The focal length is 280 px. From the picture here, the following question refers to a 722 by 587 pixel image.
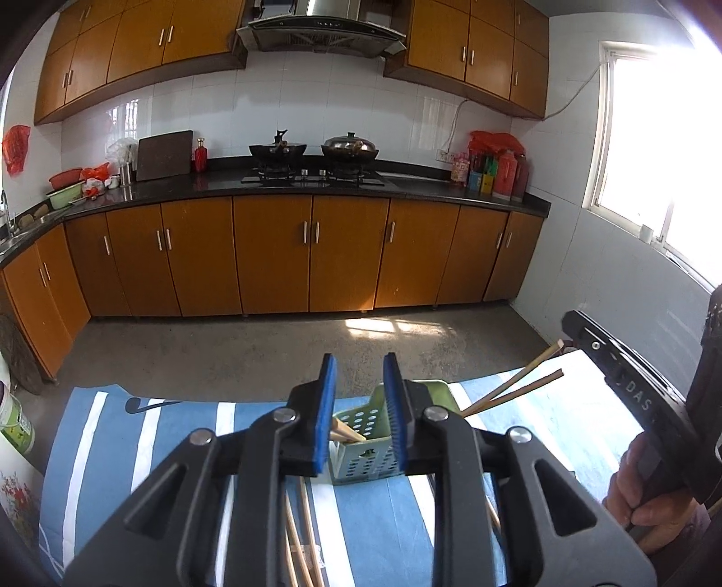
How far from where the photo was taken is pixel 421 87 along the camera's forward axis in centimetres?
147.9

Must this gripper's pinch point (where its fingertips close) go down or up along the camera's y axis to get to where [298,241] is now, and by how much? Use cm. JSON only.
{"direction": "up", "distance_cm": 29.7}

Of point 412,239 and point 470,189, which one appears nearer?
point 412,239

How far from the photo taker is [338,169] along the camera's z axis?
1411mm

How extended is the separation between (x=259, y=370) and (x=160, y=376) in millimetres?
527

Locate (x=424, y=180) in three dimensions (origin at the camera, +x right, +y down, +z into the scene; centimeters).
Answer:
(43.8, -76.9, 172.9)

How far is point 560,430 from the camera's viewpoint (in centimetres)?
38.2

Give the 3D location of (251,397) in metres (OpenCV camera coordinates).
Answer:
(-0.475, 0.449, 1.095)

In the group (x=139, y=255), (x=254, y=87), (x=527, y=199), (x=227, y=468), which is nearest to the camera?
(x=227, y=468)

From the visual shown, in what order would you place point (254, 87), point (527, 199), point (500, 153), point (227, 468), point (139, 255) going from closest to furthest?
1. point (227, 468)
2. point (139, 255)
3. point (254, 87)
4. point (500, 153)
5. point (527, 199)

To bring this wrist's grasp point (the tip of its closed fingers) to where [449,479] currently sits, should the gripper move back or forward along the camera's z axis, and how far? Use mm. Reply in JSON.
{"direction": "back", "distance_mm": 78}

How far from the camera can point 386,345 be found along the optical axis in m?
1.490

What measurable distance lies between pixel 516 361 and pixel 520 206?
3.249 feet

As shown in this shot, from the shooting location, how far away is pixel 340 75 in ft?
4.419

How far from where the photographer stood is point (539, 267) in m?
1.688

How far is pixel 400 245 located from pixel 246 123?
122.9cm

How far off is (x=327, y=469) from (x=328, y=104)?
6.008 feet

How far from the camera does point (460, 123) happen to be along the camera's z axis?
166.6cm

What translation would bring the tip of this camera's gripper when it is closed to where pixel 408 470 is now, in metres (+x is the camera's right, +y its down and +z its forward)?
(0.014, 0.015, -0.064)

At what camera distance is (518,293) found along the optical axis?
6.262 ft

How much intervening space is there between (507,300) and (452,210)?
40.91 inches

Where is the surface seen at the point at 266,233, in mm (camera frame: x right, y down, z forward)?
(-445, -295, 1256)

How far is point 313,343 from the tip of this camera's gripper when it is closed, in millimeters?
1356

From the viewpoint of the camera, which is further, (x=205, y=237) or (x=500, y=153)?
(x=500, y=153)

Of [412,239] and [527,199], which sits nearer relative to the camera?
[412,239]

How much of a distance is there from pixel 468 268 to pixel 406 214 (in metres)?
0.587

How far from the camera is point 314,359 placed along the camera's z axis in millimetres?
1350
